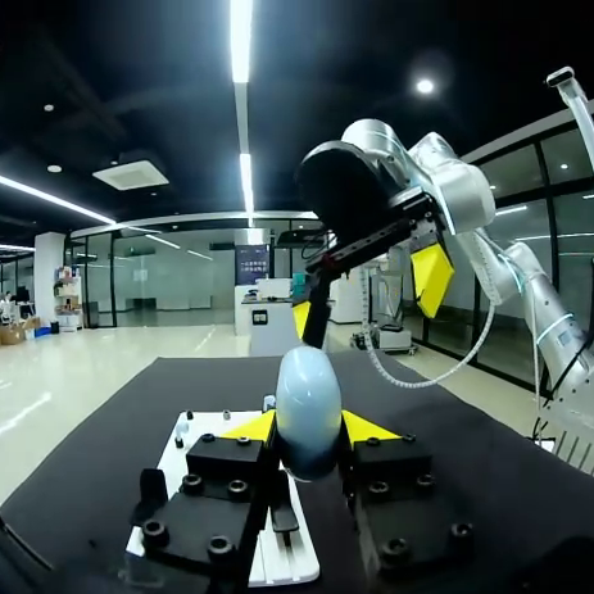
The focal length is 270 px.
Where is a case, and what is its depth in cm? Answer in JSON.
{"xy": [309, 404], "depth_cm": 9.1}
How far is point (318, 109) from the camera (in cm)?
220.8
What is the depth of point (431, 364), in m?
2.730
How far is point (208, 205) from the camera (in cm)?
455.8
